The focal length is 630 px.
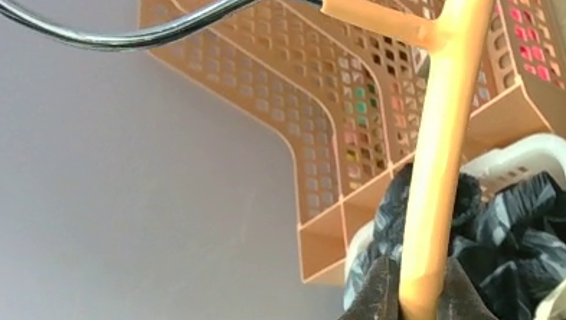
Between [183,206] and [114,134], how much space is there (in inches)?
4.02

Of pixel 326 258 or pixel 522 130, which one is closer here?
pixel 522 130

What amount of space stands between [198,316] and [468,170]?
369mm

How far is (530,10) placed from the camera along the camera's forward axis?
0.55 metres

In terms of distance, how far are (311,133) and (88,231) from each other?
10.67 inches

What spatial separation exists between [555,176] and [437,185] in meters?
0.36

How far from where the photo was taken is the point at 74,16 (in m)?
0.71

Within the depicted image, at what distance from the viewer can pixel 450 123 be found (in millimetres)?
107

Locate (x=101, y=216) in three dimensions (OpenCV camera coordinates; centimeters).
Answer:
(-17.7, 5.9, 68.0)

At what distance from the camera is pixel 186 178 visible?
2.405 ft

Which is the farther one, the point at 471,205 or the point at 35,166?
the point at 35,166

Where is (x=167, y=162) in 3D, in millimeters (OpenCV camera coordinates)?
(-120, 4, 727)

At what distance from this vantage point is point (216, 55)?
755 mm

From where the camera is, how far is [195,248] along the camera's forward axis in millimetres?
721

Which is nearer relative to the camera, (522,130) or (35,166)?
(522,130)

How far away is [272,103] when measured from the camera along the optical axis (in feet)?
2.52

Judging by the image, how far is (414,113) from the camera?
2.310ft
